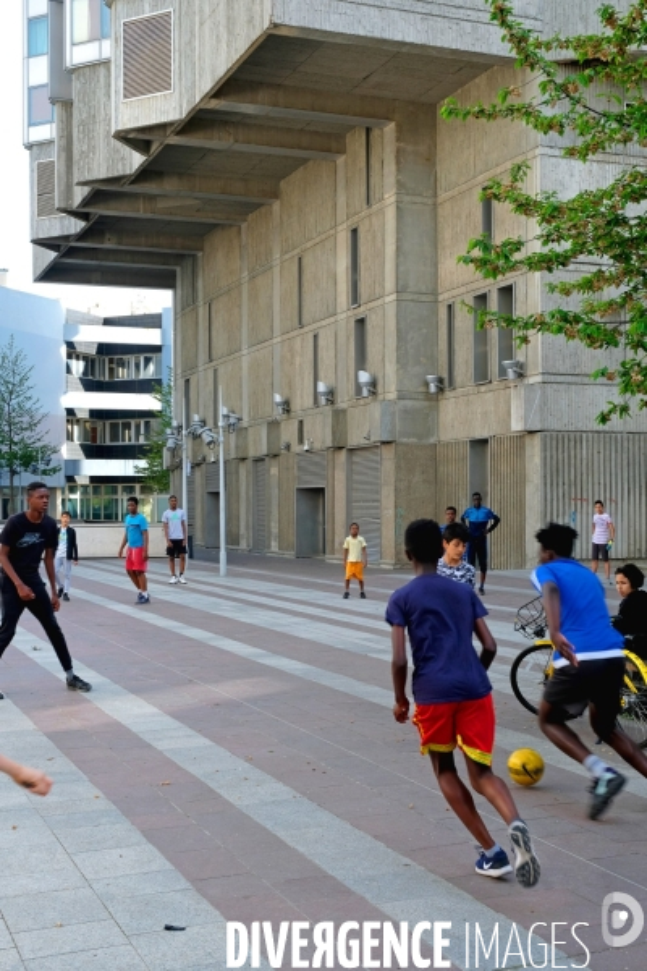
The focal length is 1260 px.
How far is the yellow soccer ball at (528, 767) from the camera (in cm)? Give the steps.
Opposite edges: (525, 747), (525, 787)
Physical size ≈ 23.6 cm
Size in the image = 787 - 747 = 40 px
Depth = focal length · physical size / size in the image = 1260 · 23.6 / 40 = 743.4 cm
